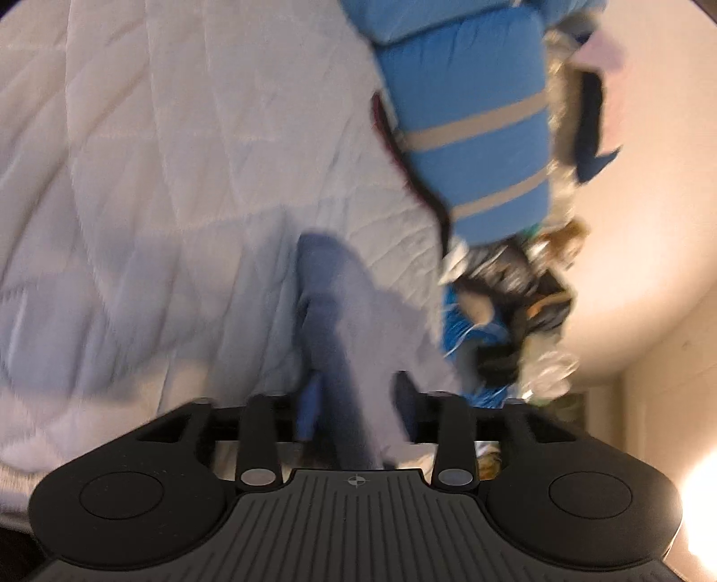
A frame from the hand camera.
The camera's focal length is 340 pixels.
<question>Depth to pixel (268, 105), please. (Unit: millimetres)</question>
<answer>181mm</answer>
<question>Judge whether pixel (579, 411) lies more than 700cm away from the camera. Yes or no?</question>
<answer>no</answer>
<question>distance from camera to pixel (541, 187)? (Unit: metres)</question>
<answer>0.688m</answer>
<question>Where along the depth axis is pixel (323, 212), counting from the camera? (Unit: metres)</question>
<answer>0.251m</answer>
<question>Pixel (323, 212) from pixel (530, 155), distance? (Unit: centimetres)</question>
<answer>57.7cm</answer>
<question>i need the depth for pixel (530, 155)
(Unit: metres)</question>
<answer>0.590m</answer>
